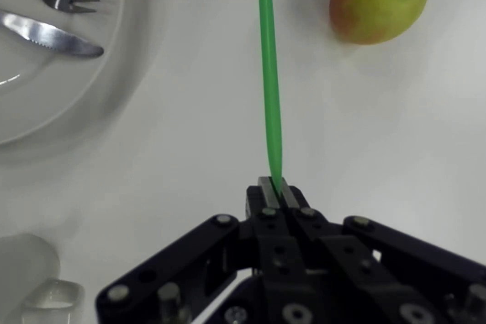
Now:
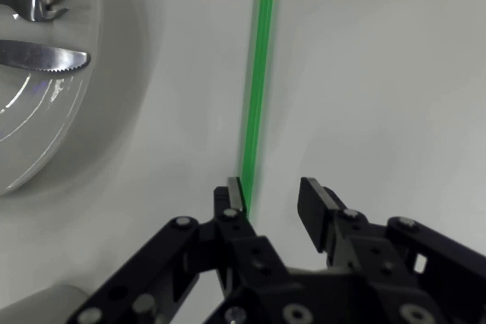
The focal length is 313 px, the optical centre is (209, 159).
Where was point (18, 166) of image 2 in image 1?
[16, 123]
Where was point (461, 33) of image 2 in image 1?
[355, 99]
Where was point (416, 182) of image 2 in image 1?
[316, 191]
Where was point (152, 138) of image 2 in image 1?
[135, 125]
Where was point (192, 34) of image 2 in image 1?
[183, 53]
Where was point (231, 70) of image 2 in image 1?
[206, 87]
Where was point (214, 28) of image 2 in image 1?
[200, 53]
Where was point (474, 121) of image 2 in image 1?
[354, 157]
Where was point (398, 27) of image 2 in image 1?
[320, 86]
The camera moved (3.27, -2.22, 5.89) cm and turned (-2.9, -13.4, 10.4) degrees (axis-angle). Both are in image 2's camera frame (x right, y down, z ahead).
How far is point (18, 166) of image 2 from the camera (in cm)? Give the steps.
In image 1: (16, 123)
Lens distortion: small
Without the rotation = (16, 123) rotated by (2.9, 13.4, -10.4) degrees = (101, 137)
Shift in x = 101 - 18 = 83 px
Pixels from centre = 101 - 209 = -108 px
Depth = (focal length * move right - pixels from centre * move ahead) / shift = (313 * 3.27 - (-108) * 5.89) / 83 = (1023.51 - (-636.12)) / 83 = 1659.63 / 83 = 20.0 cm
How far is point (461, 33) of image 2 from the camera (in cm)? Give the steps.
In image 1: (355, 99)
Lens distortion: small
Without the rotation = (355, 99) rotated by (2.9, 13.4, -10.4) degrees = (442, 35)
Shift in x = 442 - 461 = -19 px
Pixels from centre = 442 - 209 = 233 px
Depth = (focal length * move right - pixels from centre * move ahead) / shift = (313 * 3.27 - 233 * 5.89) / (-19) = (1023.51 - 1372.37) / (-19) = -348.86 / (-19) = 18.4 cm
